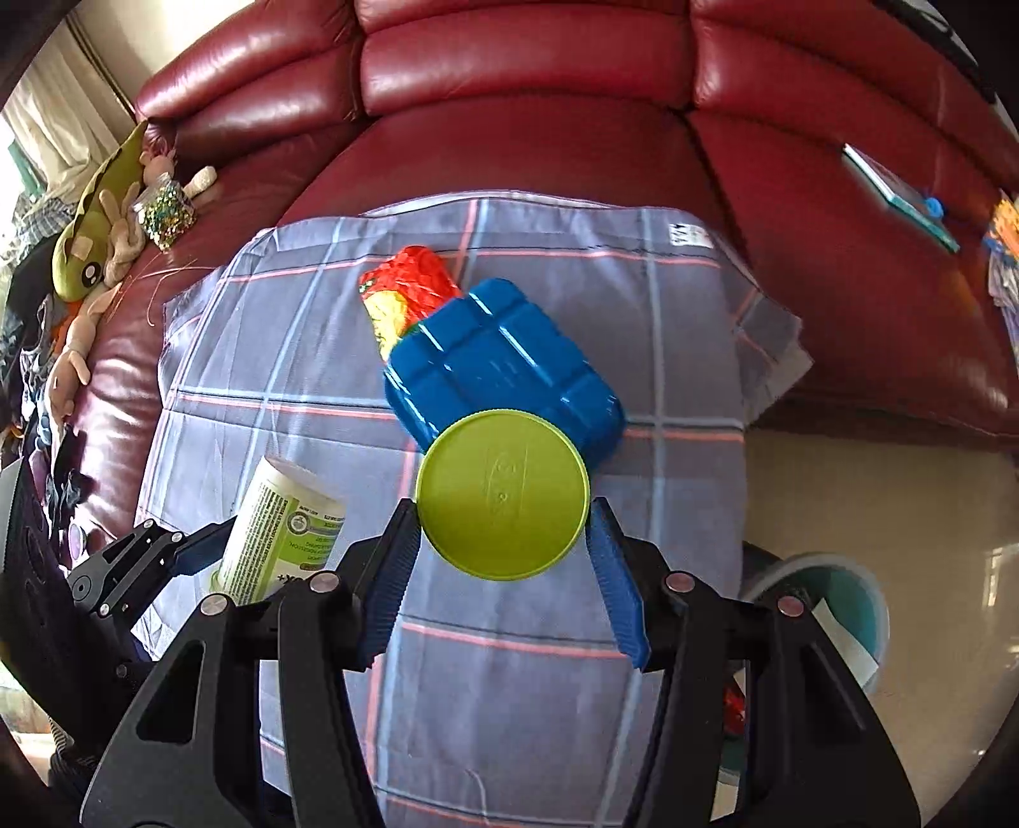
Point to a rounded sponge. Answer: No rounded sponge visible
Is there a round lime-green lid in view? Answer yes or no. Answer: Yes
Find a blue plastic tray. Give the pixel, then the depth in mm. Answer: [504, 362], 221 millimeters
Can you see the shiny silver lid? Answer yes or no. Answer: No
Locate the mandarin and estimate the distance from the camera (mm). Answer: Not in the image
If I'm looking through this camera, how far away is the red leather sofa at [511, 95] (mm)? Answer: 588 millimeters
